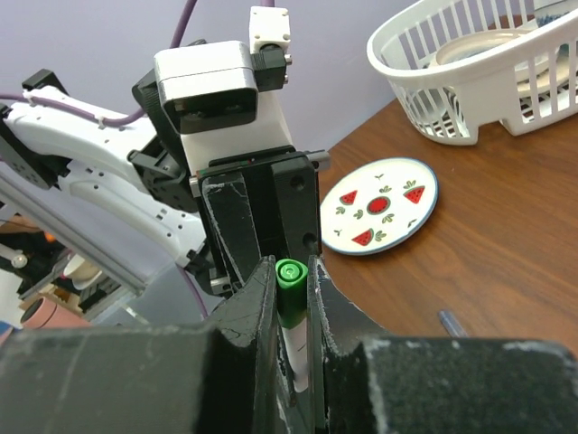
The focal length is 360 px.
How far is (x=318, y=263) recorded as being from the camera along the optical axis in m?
0.133

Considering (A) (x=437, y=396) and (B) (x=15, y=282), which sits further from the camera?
(B) (x=15, y=282)

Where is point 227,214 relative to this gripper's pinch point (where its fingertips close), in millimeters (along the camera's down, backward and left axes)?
(-22, -33, 34)

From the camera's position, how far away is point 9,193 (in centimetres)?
63.5

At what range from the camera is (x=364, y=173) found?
2.116 ft

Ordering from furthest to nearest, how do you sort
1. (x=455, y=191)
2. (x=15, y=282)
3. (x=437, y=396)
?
(x=15, y=282)
(x=455, y=191)
(x=437, y=396)

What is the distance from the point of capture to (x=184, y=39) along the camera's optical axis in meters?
0.633

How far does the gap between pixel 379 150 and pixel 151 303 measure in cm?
59.6

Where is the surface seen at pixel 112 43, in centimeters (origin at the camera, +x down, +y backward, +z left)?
(-30.4, -59.7, 31.3)

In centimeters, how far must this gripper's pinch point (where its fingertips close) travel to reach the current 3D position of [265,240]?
6.4

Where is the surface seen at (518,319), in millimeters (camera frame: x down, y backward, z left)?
(100, -363, -230)

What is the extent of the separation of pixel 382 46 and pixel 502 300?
0.510m

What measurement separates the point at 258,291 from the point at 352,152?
0.672 metres

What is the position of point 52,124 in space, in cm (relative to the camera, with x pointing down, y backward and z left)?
(-10.0, -35.6, 24.7)

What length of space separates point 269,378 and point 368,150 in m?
0.668

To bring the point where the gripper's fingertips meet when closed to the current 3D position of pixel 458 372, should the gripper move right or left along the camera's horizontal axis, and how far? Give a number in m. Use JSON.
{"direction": "right", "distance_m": 0.016}

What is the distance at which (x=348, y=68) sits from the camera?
2.501 ft

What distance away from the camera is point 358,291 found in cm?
49.5

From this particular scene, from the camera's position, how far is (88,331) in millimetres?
34

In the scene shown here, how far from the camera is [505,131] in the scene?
547 mm

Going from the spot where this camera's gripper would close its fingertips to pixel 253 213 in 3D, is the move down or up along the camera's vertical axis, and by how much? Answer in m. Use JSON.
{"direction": "up", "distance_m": 0.023}

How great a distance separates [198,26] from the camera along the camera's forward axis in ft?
2.075

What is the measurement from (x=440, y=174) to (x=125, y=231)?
2.099 feet

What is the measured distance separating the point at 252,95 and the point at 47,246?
60.71 inches

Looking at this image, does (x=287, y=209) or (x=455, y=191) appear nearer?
(x=287, y=209)

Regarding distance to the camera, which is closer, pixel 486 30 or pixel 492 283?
pixel 492 283

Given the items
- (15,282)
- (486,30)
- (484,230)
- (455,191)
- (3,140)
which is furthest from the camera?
(15,282)
